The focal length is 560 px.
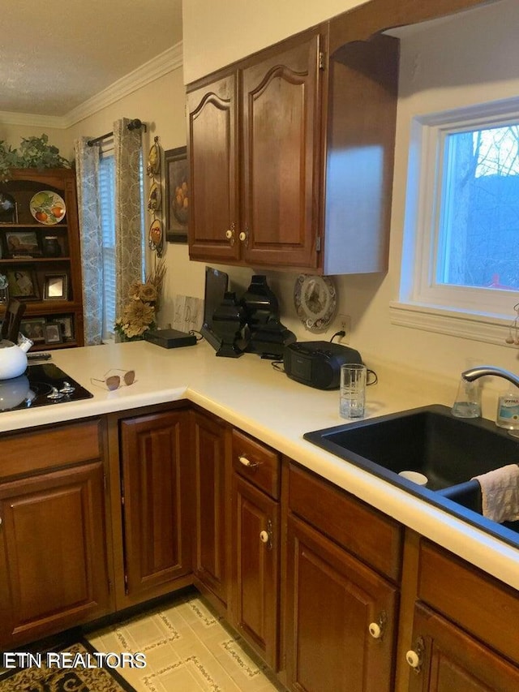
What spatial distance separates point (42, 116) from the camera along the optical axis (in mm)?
4668

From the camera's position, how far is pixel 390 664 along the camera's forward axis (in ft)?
4.15

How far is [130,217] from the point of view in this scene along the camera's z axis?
3.49 metres

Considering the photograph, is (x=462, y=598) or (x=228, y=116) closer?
(x=462, y=598)

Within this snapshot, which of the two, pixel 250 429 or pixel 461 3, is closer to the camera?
pixel 461 3

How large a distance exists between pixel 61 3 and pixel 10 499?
201 cm

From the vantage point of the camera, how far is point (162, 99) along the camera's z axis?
3.14 meters

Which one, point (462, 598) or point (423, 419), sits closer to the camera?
point (462, 598)

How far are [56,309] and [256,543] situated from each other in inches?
137

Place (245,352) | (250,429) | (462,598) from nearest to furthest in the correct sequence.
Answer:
(462,598) → (250,429) → (245,352)

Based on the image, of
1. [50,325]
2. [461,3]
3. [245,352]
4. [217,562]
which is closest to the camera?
[461,3]

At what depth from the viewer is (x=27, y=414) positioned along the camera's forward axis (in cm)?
169

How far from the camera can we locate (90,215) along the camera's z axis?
4.29 m

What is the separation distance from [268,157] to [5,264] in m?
3.47

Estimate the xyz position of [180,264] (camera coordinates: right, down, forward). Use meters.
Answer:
(-0.45, -0.46, 3.18)

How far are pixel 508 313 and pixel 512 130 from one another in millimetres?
527

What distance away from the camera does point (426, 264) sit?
6.23 ft

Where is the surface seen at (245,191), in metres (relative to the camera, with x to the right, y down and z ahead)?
(-0.05, -0.56, 2.05)

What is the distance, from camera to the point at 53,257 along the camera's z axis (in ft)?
15.5

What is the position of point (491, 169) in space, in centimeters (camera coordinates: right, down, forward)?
(70, -53, 171)

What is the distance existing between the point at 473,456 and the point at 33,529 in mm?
1385

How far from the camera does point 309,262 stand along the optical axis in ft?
5.98

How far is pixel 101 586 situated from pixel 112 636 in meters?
0.22
